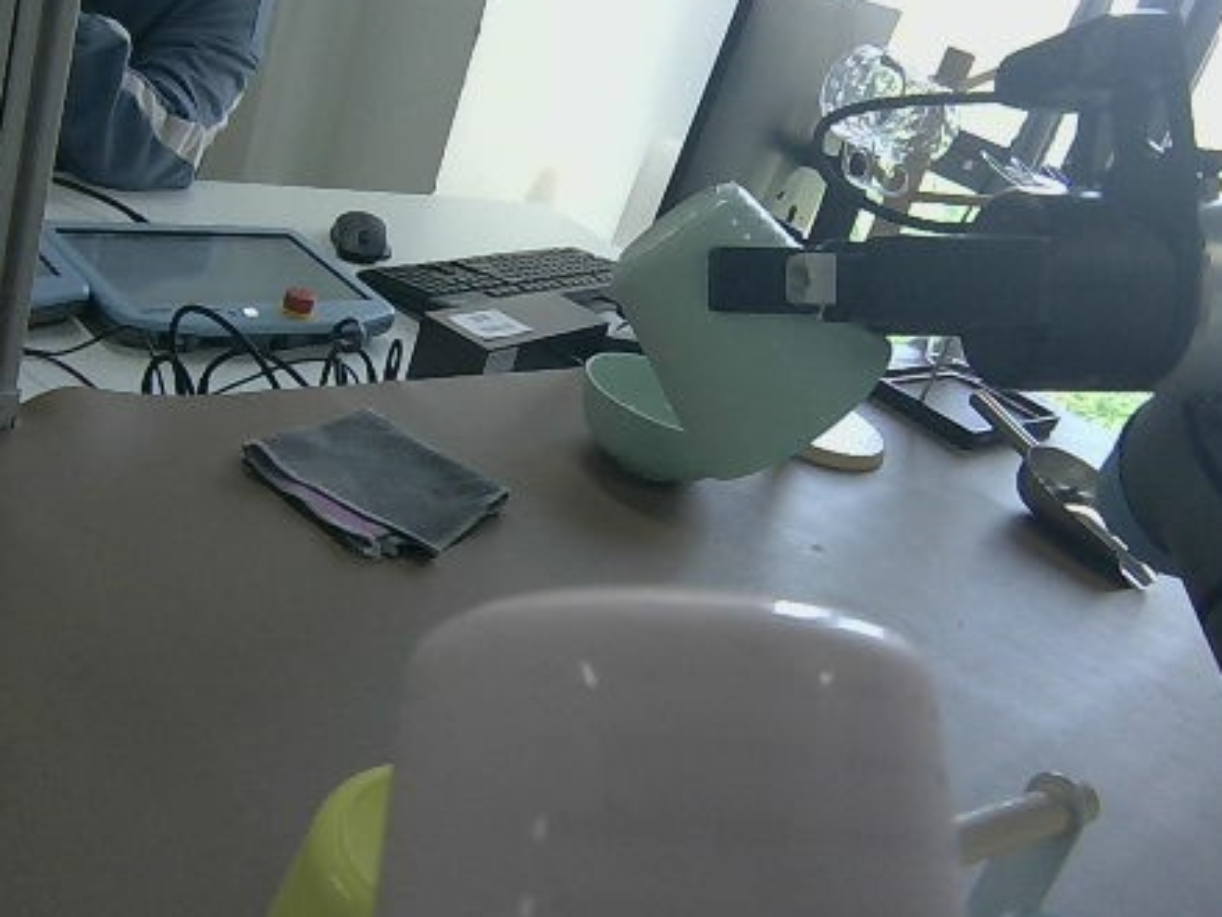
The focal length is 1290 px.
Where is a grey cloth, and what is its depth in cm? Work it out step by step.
Location: (387, 493)
Edges: (283, 434), (461, 536)
Size in the image = √((461 - 283)² + (536 - 434)²) = 205 px
True size ≈ 13.0 cm
Distance from the camera = focal length · true size / size in the image = 1290 · 13.0 / 205 = 81.8 cm
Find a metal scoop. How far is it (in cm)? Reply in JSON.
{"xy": [1059, 482], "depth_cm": 111.1}
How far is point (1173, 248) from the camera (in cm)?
42.1
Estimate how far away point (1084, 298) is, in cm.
41.9
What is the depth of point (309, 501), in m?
0.74
